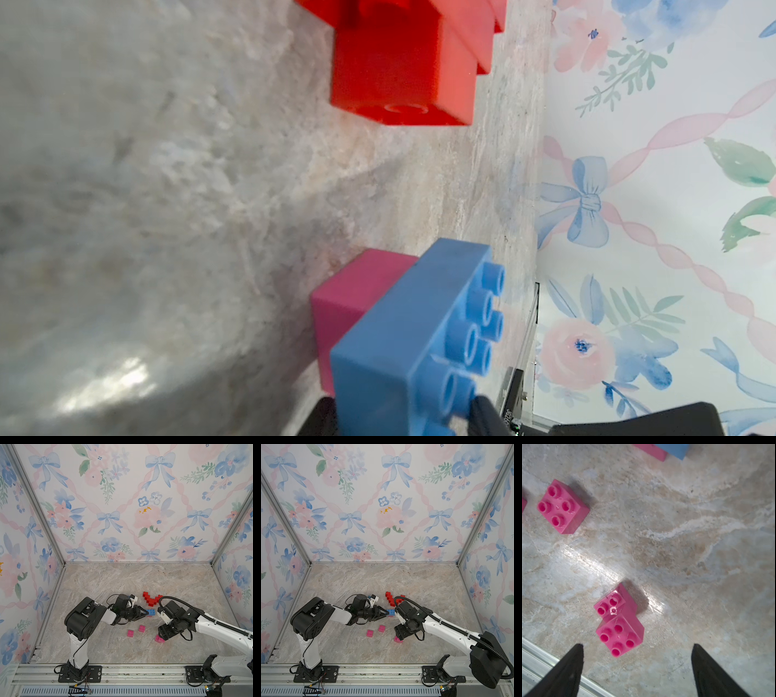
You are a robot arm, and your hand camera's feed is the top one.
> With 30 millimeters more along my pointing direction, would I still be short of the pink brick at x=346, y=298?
No.
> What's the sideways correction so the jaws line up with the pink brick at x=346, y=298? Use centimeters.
1.5 centimeters left.
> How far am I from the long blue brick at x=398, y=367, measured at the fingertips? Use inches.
Roughly 1.2 inches.
